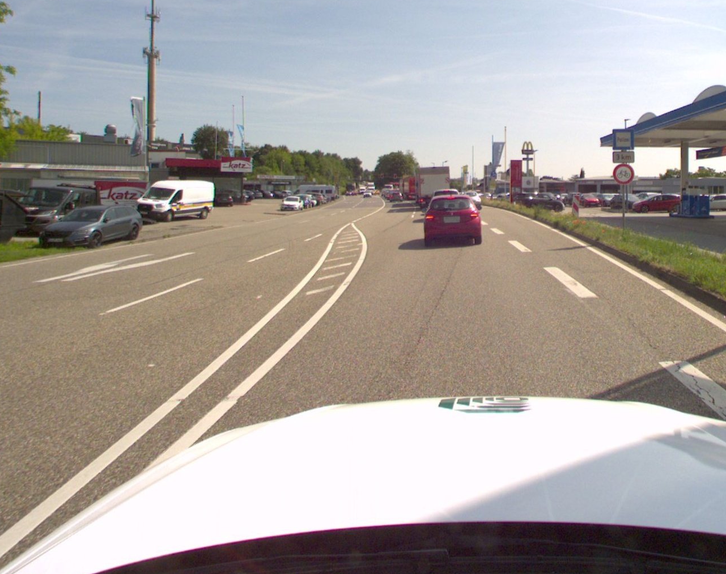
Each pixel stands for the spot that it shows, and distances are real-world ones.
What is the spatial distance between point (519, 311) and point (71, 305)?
7237 mm

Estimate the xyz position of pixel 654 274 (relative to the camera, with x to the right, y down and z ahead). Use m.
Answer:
(4.93, -0.14, 8.65)

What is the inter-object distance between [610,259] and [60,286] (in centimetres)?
1113

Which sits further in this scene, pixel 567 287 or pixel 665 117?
pixel 665 117

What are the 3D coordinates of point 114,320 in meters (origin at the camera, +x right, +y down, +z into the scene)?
(-3.18, 0.36, 8.38)

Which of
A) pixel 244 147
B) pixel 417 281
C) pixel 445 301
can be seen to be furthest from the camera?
pixel 244 147

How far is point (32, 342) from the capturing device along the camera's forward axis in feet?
24.3

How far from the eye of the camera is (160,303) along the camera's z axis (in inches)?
375

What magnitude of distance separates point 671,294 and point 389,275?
5207 mm

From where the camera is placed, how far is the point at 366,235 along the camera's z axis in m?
21.9

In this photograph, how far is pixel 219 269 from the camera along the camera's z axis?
13623mm

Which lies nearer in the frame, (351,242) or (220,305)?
(220,305)

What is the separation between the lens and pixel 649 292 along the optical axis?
730cm

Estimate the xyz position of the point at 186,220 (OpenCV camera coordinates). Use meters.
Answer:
(-10.88, -4.43, 38.15)

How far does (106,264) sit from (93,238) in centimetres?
700

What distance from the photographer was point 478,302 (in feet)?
24.4

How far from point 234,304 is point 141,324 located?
4.34 feet

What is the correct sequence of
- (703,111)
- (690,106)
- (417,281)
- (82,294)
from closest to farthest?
(417,281), (82,294), (703,111), (690,106)

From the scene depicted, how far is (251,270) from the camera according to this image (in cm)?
1307

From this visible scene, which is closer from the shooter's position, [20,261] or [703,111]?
[20,261]

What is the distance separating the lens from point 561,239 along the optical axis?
15.5 m

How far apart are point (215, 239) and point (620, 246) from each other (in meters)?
17.0

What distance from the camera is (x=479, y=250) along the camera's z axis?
46.2 ft
